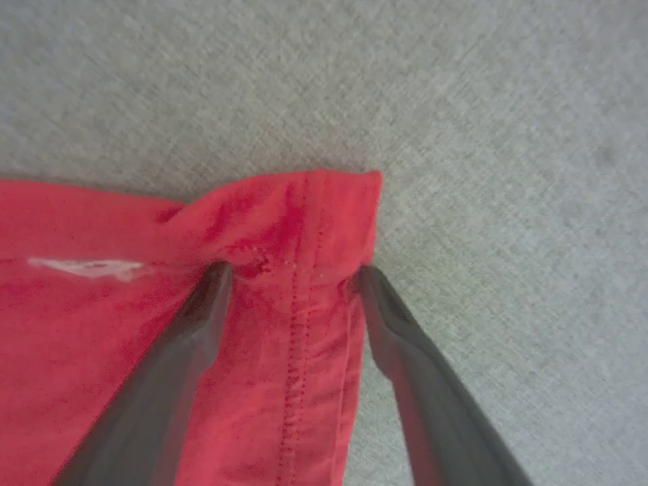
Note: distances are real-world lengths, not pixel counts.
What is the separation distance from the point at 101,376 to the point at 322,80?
0.10m

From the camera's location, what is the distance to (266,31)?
0.07m

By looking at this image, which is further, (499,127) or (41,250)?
(499,127)

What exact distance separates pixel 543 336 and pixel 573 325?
1.1cm

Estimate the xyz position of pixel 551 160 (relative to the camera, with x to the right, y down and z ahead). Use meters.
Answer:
(0.064, -0.023, 0.101)

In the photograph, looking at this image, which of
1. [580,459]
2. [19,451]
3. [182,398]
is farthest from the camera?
[580,459]

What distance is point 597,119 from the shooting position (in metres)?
0.10

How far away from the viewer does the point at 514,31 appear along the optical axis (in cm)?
8.7

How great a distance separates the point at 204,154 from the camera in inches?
3.03

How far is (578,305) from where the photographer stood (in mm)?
120

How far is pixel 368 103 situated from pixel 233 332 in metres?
0.07

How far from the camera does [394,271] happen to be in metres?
0.10

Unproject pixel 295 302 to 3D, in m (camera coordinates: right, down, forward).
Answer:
(-0.008, 0.017, 0.094)

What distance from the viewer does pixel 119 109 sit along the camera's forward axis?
0.230 ft

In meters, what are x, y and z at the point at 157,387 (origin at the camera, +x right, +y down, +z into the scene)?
(-0.031, 0.027, 0.059)

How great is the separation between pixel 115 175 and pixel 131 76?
0.02m

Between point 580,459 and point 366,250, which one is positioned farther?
point 580,459

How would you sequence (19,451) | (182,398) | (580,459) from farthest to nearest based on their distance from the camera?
(580,459)
(19,451)
(182,398)

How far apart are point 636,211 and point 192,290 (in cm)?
14.0

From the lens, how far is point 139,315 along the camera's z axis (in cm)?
8.7

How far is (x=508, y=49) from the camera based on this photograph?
0.09 meters

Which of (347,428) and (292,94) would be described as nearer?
(292,94)

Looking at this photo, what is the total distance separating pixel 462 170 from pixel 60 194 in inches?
4.02
